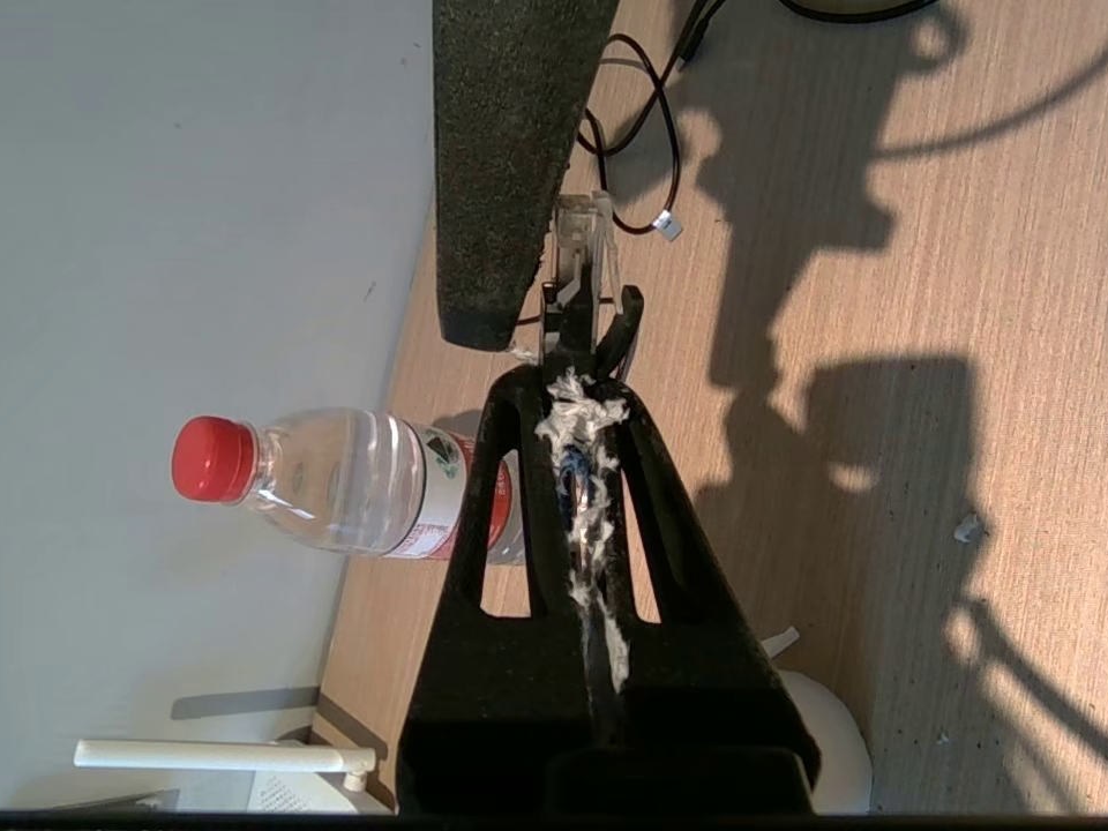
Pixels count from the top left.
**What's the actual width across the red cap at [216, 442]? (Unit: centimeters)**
3.2

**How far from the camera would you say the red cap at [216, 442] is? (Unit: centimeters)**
28.2

